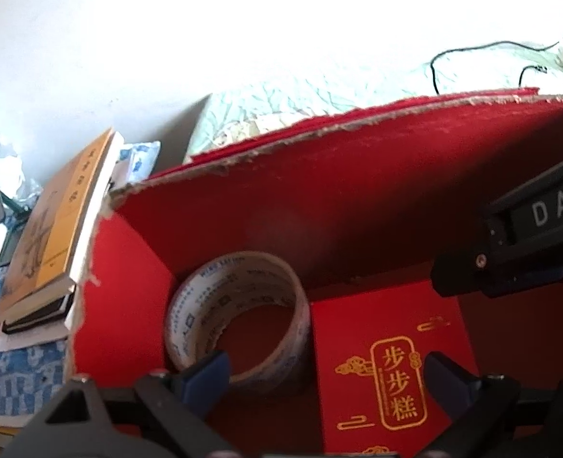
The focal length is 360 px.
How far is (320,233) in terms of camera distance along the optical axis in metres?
0.212

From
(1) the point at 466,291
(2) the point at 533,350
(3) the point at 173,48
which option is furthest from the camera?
(3) the point at 173,48

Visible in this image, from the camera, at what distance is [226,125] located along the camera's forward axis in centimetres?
45.2

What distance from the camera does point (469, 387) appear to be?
8.8 centimetres

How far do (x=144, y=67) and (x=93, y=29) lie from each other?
0.115 meters

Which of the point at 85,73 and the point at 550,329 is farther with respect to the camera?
the point at 85,73

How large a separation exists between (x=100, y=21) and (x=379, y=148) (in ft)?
1.665

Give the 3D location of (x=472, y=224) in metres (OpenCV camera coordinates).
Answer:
(0.128, -0.005, 0.218)

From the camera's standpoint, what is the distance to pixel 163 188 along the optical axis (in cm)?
17.2

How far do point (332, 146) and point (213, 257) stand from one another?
0.332 feet

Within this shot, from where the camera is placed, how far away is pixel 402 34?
0.468 meters

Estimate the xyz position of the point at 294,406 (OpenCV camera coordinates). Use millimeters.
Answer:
(6, 107, 200)

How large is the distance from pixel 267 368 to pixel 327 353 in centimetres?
3.2

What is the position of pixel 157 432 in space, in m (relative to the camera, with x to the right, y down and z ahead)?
(-0.032, 0.048, 0.074)

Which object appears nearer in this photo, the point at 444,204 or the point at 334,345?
the point at 334,345

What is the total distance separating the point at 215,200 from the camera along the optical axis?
18.3cm

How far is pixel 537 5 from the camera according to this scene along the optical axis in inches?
15.30

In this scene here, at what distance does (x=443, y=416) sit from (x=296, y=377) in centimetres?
8.4

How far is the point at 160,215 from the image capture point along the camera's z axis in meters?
0.185

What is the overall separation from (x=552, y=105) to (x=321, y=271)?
18.2 centimetres

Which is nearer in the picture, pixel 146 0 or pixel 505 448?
pixel 505 448

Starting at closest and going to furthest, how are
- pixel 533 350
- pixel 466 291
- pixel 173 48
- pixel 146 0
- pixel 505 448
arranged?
pixel 505 448
pixel 466 291
pixel 533 350
pixel 146 0
pixel 173 48

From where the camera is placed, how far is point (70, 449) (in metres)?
0.051
